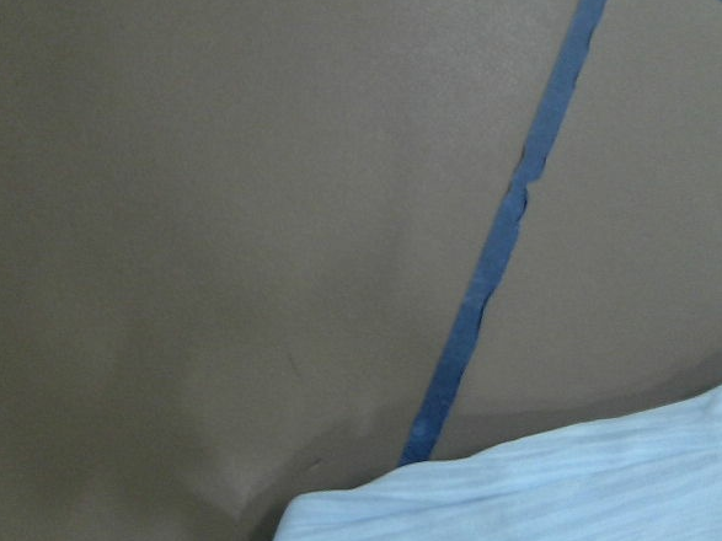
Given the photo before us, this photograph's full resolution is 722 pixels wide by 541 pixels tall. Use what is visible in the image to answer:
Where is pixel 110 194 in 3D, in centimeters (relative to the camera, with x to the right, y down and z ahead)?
(-6.4, -1.9, 14.4)

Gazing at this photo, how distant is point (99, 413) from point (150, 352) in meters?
0.02

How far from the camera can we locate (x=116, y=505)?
14.4 cm

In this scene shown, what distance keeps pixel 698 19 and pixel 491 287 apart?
125 mm

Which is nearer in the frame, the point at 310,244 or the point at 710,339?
the point at 310,244

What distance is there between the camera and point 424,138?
17.2cm

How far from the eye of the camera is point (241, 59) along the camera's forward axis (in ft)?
0.51

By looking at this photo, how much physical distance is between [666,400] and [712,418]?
0.02 metres

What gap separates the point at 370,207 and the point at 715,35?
0.478 ft

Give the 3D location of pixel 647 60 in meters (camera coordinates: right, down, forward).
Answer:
(0.099, -0.072, 0.198)

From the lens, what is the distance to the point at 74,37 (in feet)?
0.46

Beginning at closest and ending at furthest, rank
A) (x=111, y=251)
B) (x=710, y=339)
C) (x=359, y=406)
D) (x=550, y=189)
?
1. (x=111, y=251)
2. (x=359, y=406)
3. (x=550, y=189)
4. (x=710, y=339)

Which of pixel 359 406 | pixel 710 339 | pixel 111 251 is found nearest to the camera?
pixel 111 251

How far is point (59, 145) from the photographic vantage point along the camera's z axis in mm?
140

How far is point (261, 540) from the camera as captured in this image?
15.6 cm

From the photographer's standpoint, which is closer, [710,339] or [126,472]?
[126,472]

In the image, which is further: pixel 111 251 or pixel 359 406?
pixel 359 406

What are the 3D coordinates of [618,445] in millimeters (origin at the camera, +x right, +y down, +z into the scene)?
(84, 57, 188)

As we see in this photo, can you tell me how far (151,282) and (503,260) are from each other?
0.343 feet

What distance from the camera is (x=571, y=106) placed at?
18.9cm

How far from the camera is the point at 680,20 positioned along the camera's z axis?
201 millimetres

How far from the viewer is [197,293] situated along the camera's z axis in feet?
0.49
